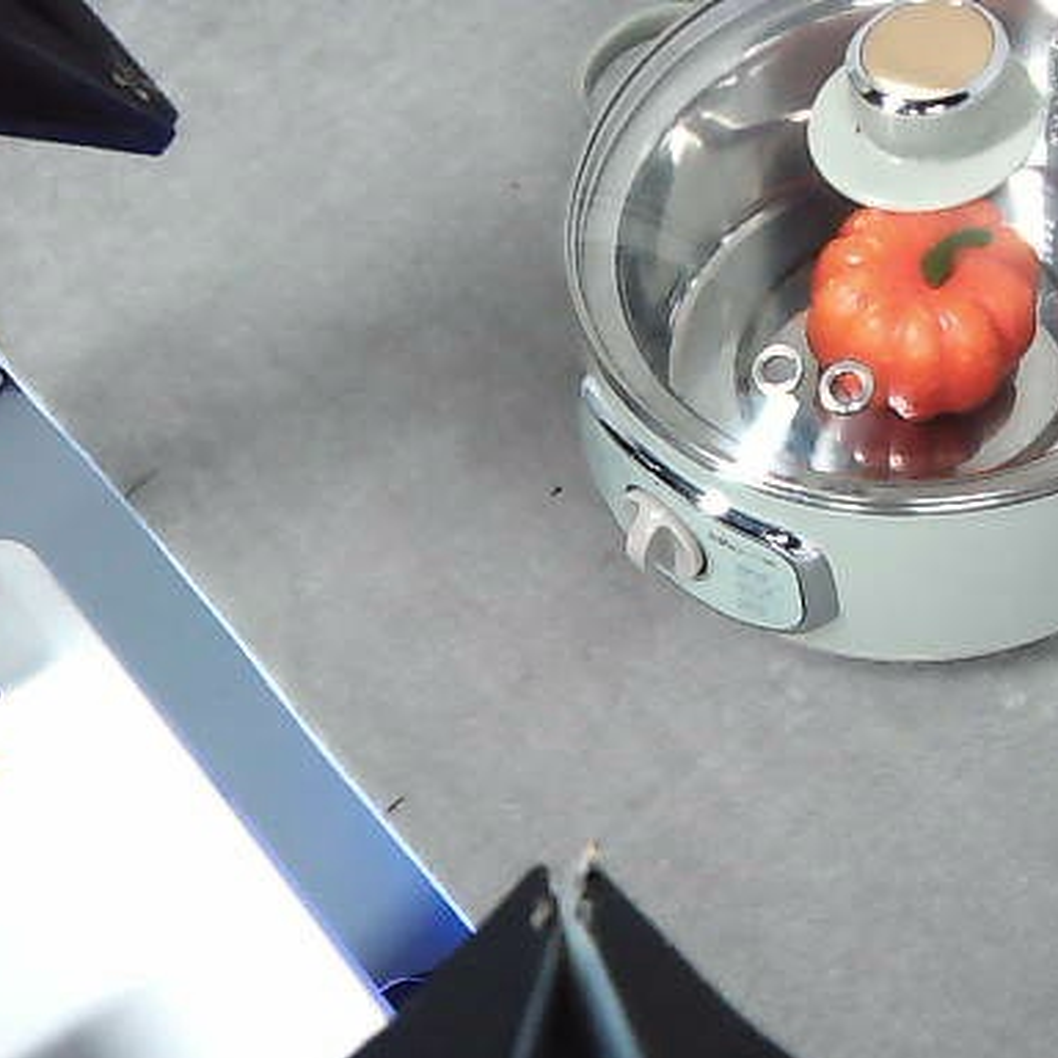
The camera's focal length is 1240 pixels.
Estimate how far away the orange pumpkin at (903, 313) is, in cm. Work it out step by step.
True size ≈ 7.8 cm
Opposite edges: (807, 320), (1035, 305)
Size in pixels = √((1035 − 807)² + (320 − 305)²) = 228 px
Distance from the camera = focal length × true size / size in pixels = 1240 × 7.8 / 228 = 42.4 cm
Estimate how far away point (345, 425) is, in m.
0.600
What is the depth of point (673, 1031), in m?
0.093
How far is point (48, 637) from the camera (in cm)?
58.4
